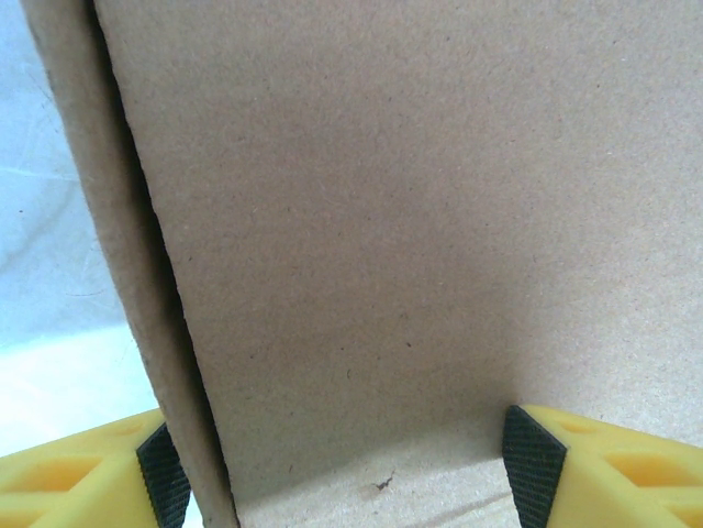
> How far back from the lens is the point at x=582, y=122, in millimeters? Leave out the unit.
75
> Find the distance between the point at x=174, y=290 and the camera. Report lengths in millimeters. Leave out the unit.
71
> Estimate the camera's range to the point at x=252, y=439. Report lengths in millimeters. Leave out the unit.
76
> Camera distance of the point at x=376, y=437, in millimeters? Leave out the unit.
82
